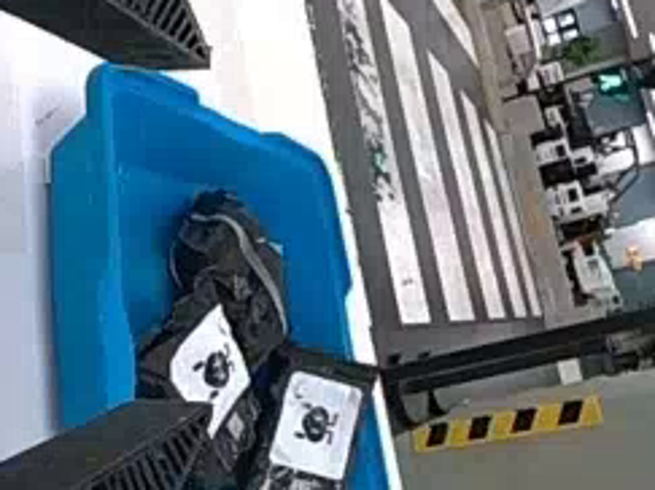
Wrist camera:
Operator: What's the range from the camera to point (470, 284), in inches? Round it.
Robot: 157
Operator: Point (90, 160) is how far from the camera, in inches? Round it.
Robot: 12
Operator: What's the range from the camera to point (421, 114), in inches? Round it.
Robot: 156
